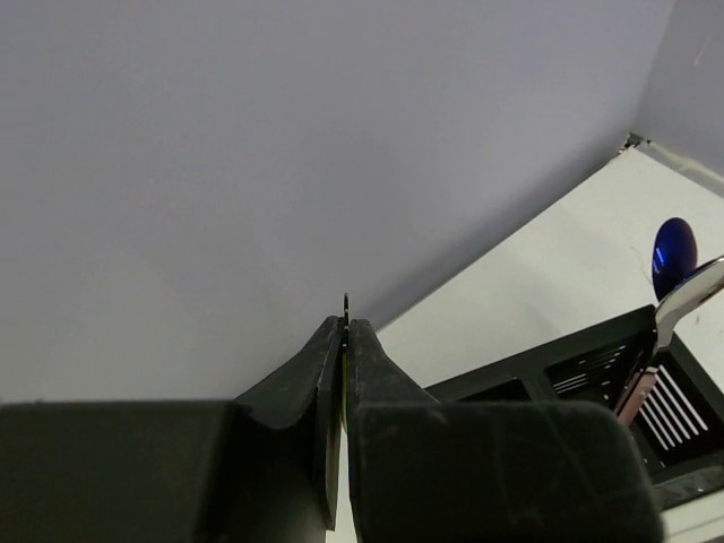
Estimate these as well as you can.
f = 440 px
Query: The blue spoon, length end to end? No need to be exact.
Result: 4 cm.
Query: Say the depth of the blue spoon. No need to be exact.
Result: 26 cm.
